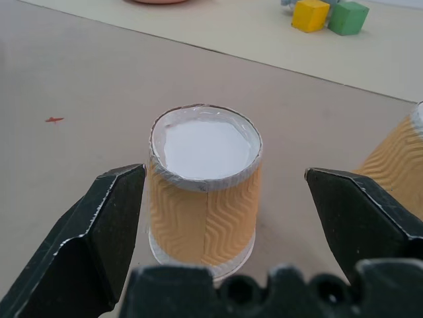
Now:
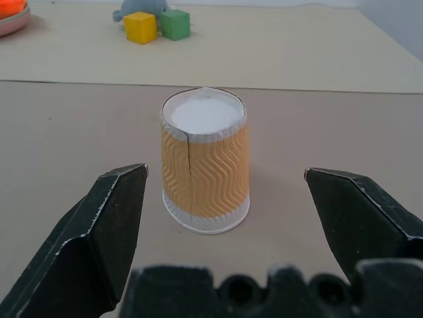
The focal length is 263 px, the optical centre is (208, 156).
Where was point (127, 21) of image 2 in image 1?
[300, 6]
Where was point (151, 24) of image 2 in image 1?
[323, 13]
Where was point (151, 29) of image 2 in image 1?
[320, 18]
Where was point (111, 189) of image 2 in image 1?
on the gripper
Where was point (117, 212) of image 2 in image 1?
on the gripper
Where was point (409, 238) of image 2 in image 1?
on the gripper
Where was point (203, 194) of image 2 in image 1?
hidden
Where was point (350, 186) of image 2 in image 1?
on the gripper
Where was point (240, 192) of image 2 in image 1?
moved
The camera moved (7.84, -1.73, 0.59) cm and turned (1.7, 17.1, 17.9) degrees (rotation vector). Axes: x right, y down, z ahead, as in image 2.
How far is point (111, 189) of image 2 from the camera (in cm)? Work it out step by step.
In image 1: it moves with the camera, so can't triangulate
Depth by eye ~ 6.8 cm
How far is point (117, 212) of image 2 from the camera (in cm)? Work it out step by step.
In image 1: it moves with the camera, so can't triangulate
Depth by eye ~ 6.9 cm
